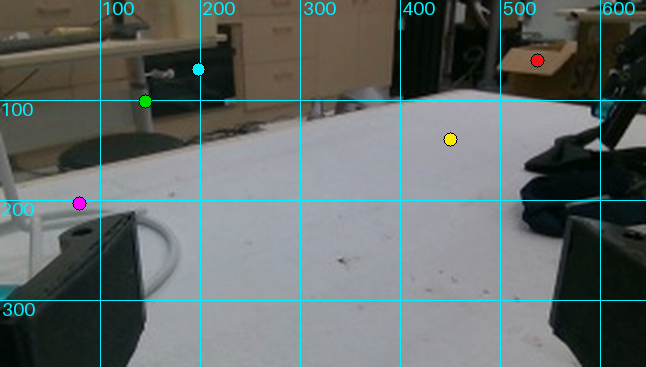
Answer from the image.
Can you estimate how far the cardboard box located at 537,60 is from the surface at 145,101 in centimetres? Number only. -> 170.6
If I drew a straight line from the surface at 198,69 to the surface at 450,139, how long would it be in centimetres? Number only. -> 261.1
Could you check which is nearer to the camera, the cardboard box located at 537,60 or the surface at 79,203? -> surface at 79,203
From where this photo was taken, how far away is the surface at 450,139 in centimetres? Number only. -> 50.4
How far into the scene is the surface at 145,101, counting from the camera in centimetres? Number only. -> 199.7
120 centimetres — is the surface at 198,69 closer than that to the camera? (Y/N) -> N.
